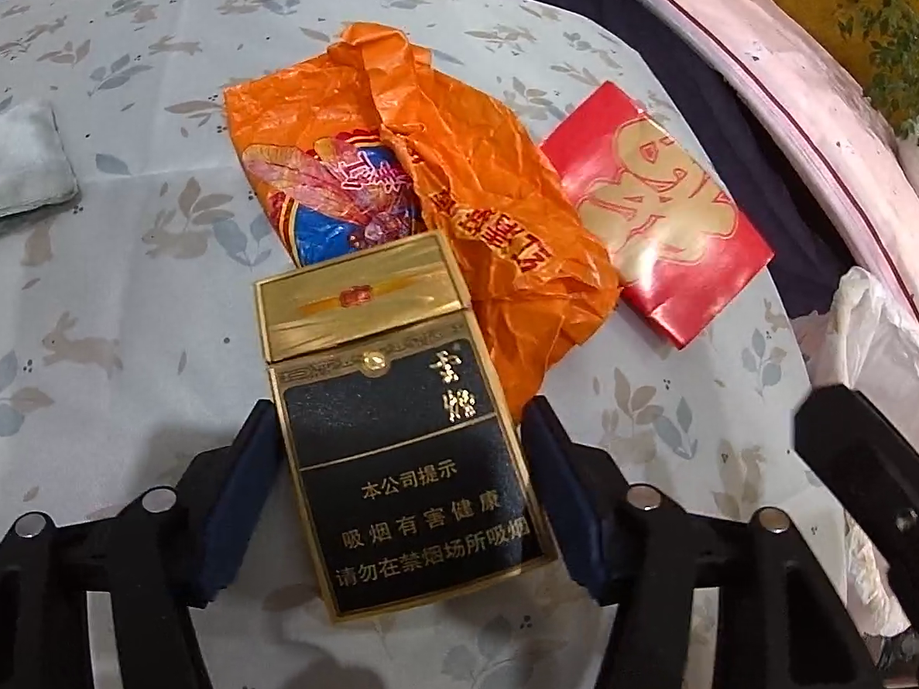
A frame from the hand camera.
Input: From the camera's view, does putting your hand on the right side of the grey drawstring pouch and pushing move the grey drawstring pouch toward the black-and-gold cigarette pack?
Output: No.
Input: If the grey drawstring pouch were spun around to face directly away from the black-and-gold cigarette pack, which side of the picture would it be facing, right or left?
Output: Left.
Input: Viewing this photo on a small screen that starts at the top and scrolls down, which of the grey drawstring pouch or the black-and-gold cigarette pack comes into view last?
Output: The black-and-gold cigarette pack.
